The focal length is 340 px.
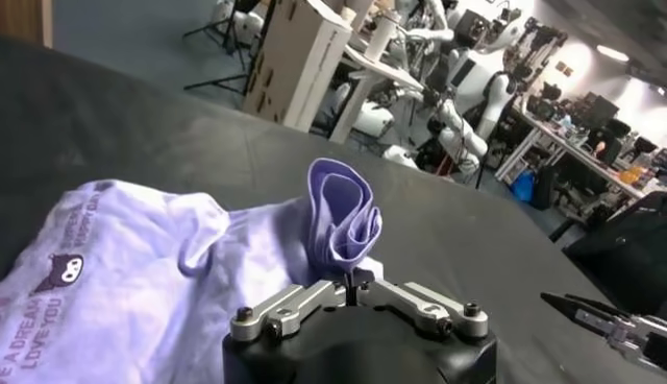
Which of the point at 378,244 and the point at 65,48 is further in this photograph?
the point at 65,48

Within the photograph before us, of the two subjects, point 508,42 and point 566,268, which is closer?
point 566,268

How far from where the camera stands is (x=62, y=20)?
2.162 metres

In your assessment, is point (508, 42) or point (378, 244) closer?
point (378, 244)

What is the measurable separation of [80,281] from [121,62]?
94.29 inches

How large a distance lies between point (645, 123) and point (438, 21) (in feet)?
13.222

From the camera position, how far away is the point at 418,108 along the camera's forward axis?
14.097 ft

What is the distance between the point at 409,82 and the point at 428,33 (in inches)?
54.86

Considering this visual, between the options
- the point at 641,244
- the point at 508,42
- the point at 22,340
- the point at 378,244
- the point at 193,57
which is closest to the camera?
the point at 22,340

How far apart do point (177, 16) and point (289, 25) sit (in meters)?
2.419

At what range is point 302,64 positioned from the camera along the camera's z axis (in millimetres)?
1201

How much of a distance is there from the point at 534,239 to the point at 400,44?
2.286 meters

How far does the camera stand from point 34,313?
184mm

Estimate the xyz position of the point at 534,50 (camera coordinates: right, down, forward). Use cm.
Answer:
(129.5, -92.1, 219.7)

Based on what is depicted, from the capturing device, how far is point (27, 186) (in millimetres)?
266

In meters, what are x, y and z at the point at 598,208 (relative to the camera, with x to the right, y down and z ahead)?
(2.810, 0.157, 3.600)

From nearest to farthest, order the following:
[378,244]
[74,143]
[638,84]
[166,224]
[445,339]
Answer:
1. [445,339]
2. [166,224]
3. [74,143]
4. [378,244]
5. [638,84]

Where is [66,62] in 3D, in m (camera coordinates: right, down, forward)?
(-0.324, -0.159, 0.411)

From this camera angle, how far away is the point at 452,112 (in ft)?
5.422

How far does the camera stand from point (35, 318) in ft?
0.601

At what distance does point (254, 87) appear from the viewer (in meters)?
1.759

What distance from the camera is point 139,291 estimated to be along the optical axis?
0.702 feet

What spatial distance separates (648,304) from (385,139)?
2.147 m
